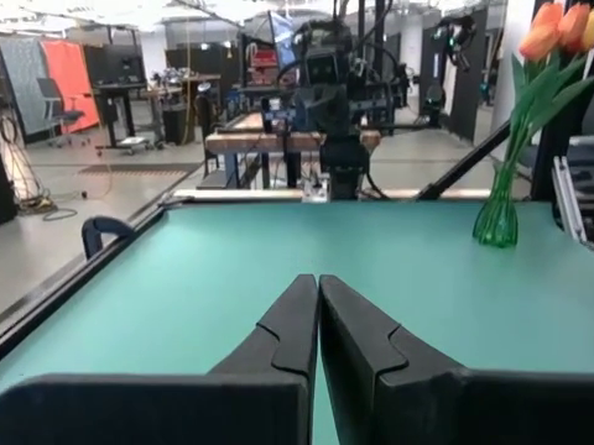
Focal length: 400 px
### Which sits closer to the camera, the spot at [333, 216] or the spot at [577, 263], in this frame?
The spot at [577, 263]

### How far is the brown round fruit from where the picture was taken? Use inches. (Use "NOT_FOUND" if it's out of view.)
NOT_FOUND

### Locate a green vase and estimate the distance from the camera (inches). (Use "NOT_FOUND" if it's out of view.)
[494, 223], 25 in

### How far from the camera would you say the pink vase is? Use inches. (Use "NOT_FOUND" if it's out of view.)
NOT_FOUND

